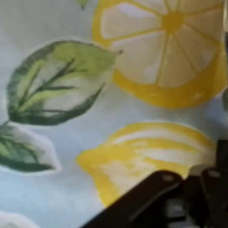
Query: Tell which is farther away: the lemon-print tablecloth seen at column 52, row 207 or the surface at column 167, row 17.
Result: The lemon-print tablecloth seen at column 52, row 207
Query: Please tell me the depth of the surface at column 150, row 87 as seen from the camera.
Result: 15.2cm
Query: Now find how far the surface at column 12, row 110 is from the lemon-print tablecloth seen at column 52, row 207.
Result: 5.3cm
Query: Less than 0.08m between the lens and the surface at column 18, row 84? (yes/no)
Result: No
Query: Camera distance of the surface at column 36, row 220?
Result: 16.7cm
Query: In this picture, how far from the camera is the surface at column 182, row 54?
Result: 14.8cm
